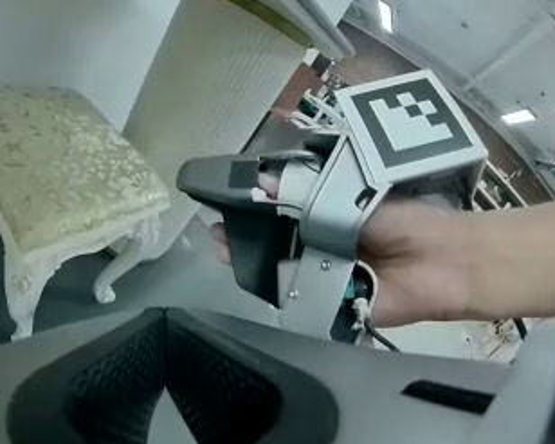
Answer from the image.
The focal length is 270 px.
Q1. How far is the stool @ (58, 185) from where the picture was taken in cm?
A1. 27 centimeters

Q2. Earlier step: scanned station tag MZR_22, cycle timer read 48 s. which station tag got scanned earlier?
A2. MZR_22

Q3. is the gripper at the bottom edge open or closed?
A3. looks closed, or nearly so

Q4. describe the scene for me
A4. A hand reaches in from the right wearing or holding a grey and black gripper-like device with a square marker on top. An upholstered seat with carved white legs stands at the left next to a pale panel-like surface. The background is a room with ceiling lights and cluttered shelves, and black textured gripper pads show at the bottom.

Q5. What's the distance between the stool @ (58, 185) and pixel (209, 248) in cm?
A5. 73 centimeters

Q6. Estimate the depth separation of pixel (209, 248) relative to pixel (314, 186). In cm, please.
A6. 84 centimeters

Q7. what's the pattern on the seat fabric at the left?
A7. floral / leafy pattern

